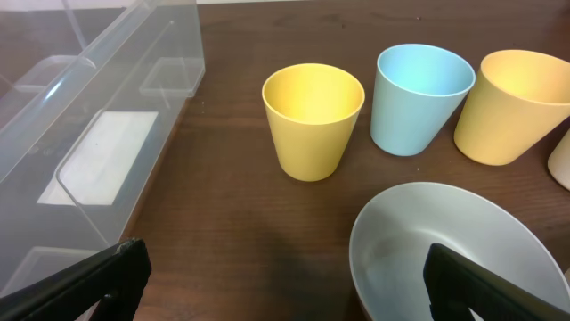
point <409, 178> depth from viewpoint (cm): 26.1
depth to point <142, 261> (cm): 9.3
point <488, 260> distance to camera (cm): 20.1
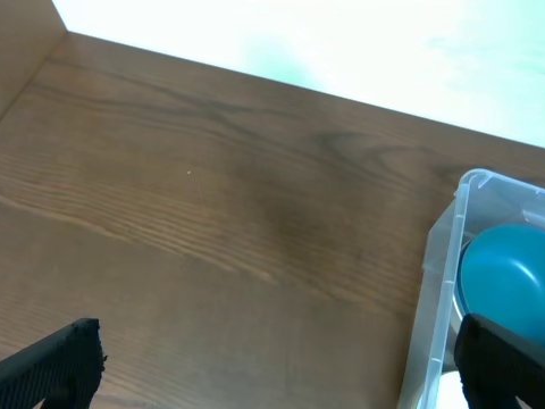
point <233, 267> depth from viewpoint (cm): 51.6
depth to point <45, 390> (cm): 7.8
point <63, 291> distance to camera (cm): 48.8
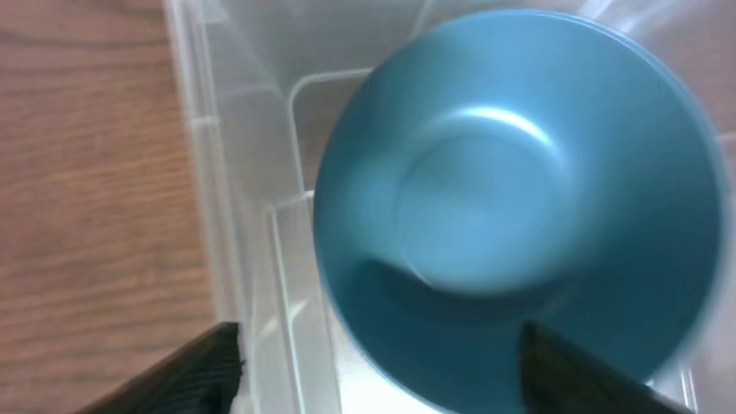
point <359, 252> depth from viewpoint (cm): 17.3
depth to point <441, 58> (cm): 16.8
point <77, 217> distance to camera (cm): 22.3
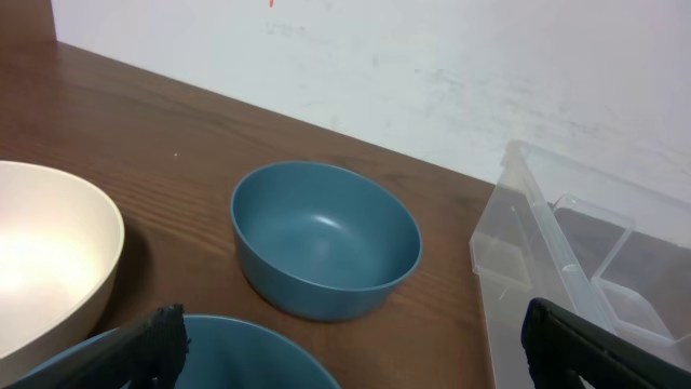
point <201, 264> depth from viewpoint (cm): 30.1
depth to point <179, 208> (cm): 35.0
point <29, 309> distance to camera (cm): 22.9
